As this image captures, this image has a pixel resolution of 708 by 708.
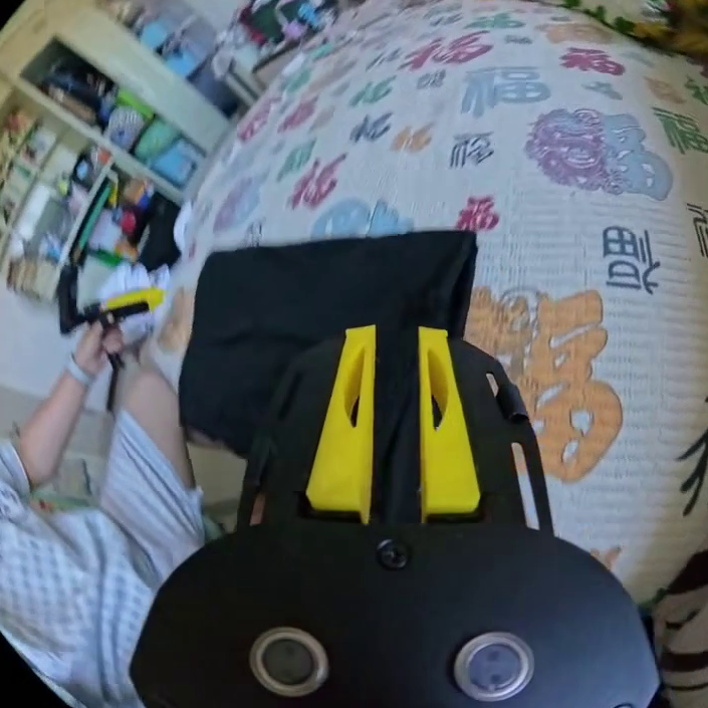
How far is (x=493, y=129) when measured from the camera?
0.861ft

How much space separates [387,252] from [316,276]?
10.0 centimetres

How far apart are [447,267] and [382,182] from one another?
17.2 centimetres

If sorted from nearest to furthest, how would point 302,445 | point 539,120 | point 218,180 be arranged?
point 302,445 → point 539,120 → point 218,180

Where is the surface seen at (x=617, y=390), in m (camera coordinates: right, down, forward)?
(0.209, 0.033, 0.161)

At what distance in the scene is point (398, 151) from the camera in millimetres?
335

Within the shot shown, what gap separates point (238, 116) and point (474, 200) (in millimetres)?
2918

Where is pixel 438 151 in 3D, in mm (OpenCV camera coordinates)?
(103, -267, 299)

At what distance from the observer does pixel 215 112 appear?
1.767 m

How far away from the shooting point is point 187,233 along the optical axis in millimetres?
695

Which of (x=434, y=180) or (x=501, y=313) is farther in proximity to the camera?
(x=434, y=180)

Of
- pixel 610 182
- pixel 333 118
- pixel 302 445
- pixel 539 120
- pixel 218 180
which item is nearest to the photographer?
pixel 302 445

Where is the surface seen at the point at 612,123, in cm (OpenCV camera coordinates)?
(31.5, -29.4, 17.6)

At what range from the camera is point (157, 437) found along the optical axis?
0.475 metres

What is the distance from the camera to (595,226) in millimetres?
187

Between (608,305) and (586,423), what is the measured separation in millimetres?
105

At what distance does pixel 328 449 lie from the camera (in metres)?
0.073

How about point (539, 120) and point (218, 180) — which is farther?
point (218, 180)

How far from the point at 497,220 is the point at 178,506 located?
2.013 feet

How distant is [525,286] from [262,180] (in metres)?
0.565

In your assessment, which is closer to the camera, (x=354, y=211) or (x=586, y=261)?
(x=586, y=261)

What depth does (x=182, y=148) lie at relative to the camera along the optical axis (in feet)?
5.837

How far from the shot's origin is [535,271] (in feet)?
0.710
